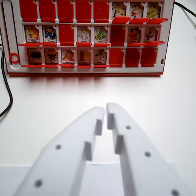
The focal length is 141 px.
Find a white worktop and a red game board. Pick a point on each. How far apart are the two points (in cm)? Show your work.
White worktop: pixel (170, 94), depth: about 27.3 cm
Red game board: pixel (85, 37), depth: about 26.5 cm
Difference in the image plane: about 19.6 cm
Depth difference = 27.3 - 26.5 = 0.8 cm
Total distance = sqrt(difference in the image plane^2 + depth difference^2) = sqrt(19.6^2 + 0.8^2) = 19.6 cm
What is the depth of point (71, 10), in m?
0.244
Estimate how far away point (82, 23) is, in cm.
25.2
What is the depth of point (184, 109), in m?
0.257
